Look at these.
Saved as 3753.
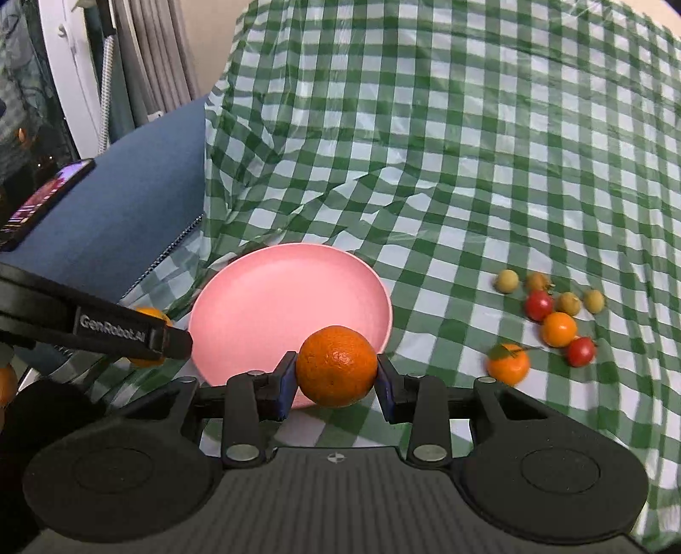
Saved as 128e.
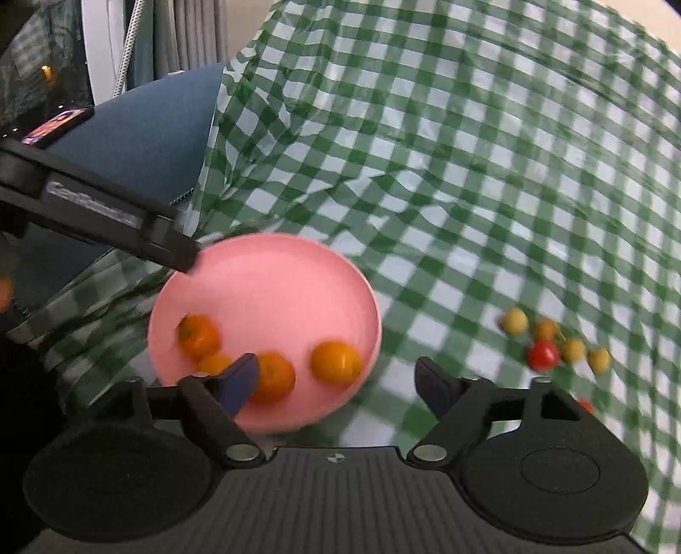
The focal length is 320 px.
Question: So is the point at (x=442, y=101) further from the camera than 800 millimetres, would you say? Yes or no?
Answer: no

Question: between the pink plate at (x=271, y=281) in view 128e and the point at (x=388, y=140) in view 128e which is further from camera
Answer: point at (x=388, y=140) in view 128e

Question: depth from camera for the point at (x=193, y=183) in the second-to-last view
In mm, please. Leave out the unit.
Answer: 376

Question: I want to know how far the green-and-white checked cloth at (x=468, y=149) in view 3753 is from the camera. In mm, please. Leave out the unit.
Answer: 463

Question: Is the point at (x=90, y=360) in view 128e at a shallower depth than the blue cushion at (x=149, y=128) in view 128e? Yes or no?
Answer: yes

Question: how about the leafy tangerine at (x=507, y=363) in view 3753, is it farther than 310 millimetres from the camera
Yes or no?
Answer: no

